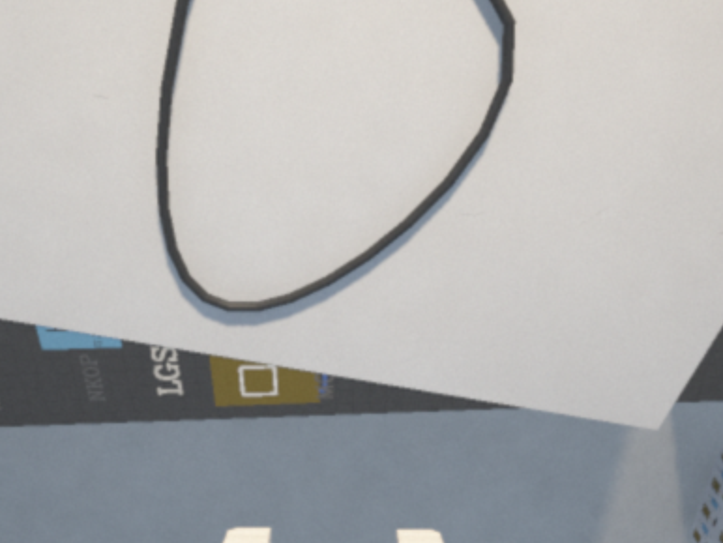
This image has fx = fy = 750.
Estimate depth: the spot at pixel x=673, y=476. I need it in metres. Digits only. 1.798
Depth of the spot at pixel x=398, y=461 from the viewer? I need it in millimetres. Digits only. 1709
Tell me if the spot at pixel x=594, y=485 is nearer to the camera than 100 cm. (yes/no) No.
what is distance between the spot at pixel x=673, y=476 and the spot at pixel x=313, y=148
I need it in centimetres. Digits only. 172.5
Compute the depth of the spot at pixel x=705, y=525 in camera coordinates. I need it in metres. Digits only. 1.823
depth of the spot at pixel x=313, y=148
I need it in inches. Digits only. 14.0
